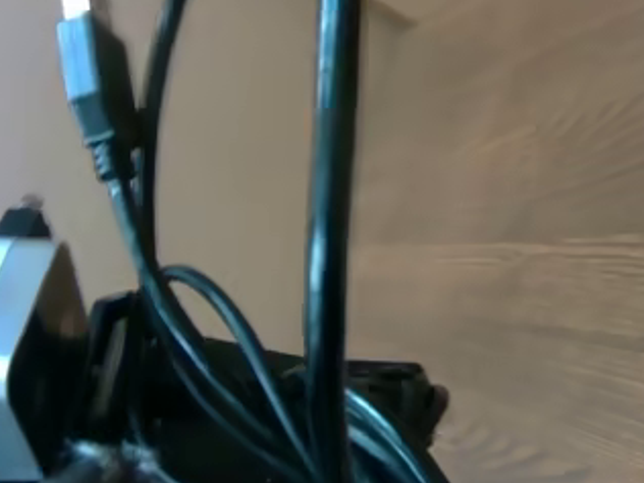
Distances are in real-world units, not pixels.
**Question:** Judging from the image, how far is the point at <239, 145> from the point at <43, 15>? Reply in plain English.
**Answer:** approx 299 millimetres

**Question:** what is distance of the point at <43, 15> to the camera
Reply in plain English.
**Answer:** Close to 937 millimetres.

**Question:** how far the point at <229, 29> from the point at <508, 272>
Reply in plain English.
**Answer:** Somewhere around 636 millimetres.

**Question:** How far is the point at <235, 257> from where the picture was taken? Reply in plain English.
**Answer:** Looks like 1011 millimetres.

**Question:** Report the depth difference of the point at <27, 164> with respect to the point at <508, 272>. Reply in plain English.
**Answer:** 358 millimetres farther.

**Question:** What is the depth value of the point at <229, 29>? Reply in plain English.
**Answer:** Approximately 1017 millimetres.

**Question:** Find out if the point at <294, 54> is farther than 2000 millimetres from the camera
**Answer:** No

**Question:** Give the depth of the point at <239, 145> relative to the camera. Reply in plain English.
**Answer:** About 1020 millimetres.

